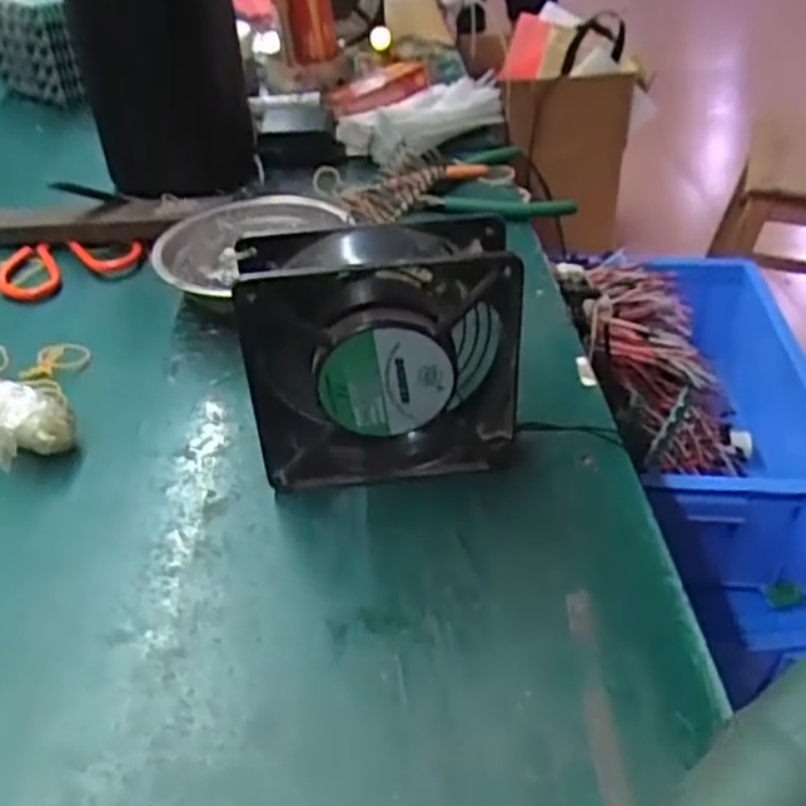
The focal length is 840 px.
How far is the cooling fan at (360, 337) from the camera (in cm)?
38.3
